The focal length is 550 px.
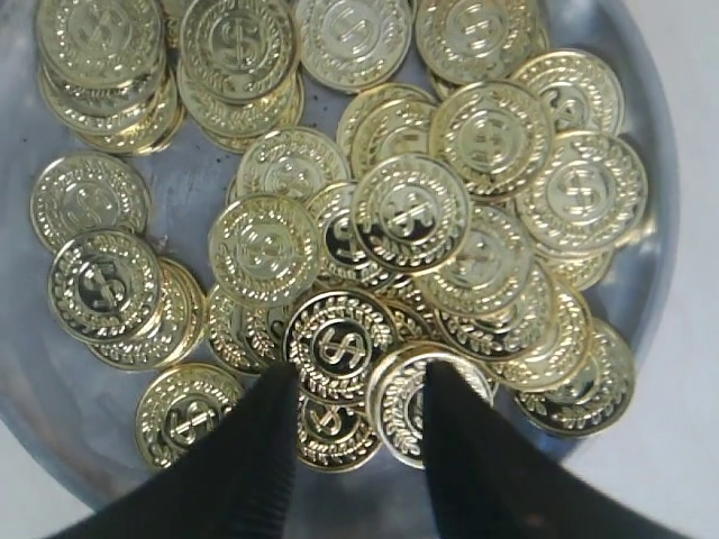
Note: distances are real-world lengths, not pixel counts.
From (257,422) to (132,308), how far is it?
86 millimetres

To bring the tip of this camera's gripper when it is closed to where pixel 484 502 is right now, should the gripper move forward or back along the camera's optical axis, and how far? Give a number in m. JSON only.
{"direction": "back", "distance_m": 0.042}

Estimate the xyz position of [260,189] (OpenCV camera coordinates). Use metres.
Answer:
(-0.028, -0.017, 0.160)

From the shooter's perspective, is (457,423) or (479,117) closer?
(457,423)

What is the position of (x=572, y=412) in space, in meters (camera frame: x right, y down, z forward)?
(0.058, 0.045, 0.150)

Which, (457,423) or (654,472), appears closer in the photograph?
(457,423)

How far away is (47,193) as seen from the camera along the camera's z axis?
161mm

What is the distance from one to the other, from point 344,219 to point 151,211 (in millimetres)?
57

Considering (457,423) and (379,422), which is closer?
(457,423)

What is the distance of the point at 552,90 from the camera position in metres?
0.15

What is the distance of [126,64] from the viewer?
0.15m

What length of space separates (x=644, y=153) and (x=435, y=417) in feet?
0.31

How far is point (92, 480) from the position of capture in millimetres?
154

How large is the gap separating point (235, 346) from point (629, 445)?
4.71 inches

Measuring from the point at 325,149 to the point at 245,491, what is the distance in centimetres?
10.5

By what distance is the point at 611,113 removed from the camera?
0.492ft

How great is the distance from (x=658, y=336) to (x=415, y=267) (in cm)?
7.5

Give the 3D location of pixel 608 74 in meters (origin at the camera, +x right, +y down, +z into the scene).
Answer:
(0.067, -0.046, 0.150)

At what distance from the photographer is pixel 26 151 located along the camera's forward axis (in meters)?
0.16

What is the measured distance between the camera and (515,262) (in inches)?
5.99

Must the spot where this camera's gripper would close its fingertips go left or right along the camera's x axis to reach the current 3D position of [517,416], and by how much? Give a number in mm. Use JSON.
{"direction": "right", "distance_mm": 43}

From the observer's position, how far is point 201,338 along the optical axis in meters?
0.16

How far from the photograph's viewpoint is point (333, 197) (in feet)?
0.52

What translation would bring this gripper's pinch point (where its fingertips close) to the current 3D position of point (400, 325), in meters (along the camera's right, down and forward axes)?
(0.010, -0.012, 0.036)

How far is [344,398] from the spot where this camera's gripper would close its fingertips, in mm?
38
